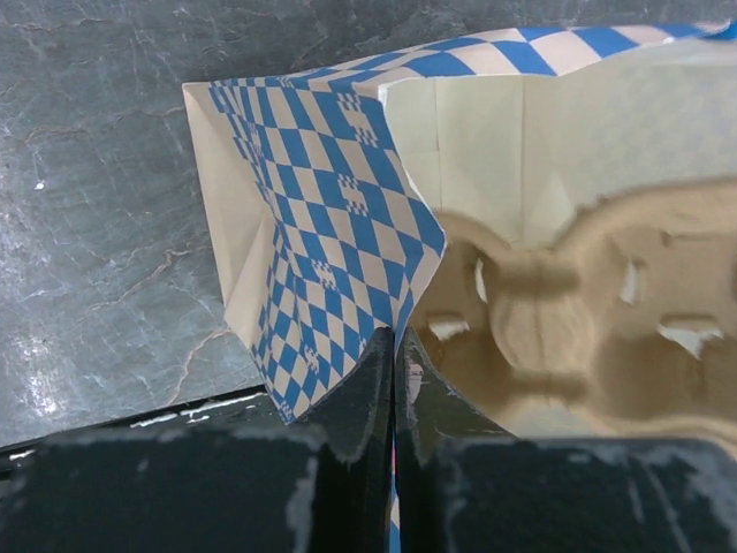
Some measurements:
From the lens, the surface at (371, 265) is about 5.8 in away.
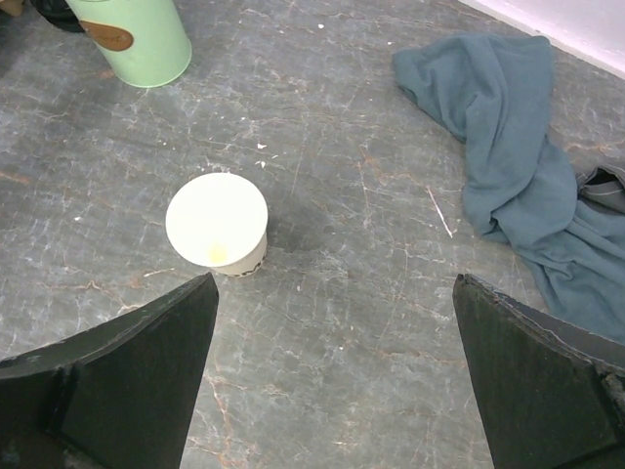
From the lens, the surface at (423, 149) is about 20.5 in away.
